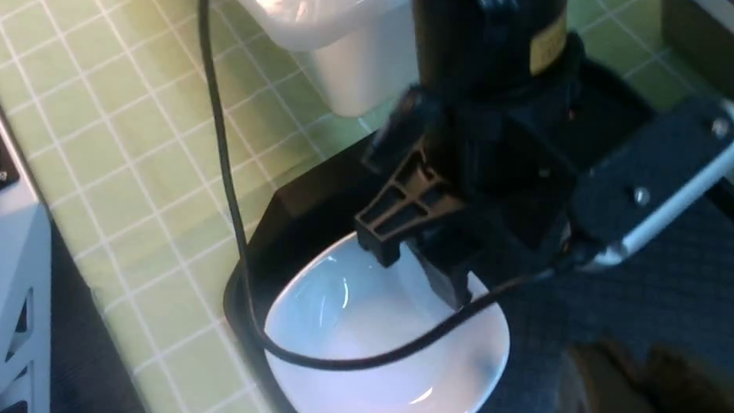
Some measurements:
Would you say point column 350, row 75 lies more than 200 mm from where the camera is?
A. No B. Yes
B
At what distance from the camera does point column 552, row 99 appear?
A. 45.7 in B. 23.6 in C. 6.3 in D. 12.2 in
D
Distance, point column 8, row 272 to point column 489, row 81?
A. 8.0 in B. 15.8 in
B
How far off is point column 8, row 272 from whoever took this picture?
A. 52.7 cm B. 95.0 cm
A
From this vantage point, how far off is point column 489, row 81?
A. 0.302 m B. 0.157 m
A
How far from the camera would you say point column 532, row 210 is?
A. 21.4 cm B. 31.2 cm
B
